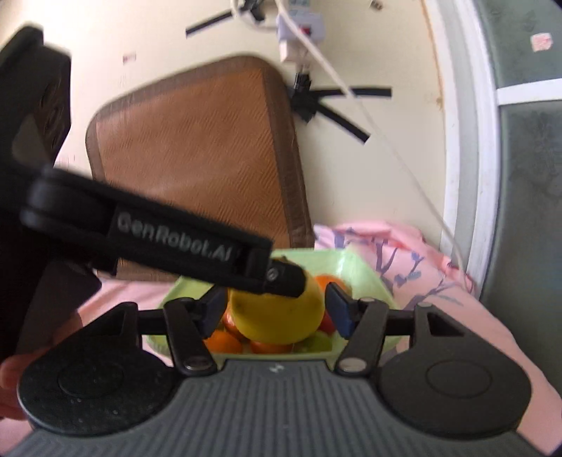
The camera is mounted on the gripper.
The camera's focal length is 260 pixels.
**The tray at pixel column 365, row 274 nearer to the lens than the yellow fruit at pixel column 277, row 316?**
no

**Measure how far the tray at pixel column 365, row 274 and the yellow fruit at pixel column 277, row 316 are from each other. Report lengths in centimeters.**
Straight line: 12 cm.

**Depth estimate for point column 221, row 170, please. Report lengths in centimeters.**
Maybe 38 cm.

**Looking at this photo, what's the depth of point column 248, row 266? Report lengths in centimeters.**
Around 8 cm.

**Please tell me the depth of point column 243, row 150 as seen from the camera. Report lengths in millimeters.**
374 mm from the camera.

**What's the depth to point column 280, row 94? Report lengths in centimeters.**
35 cm.

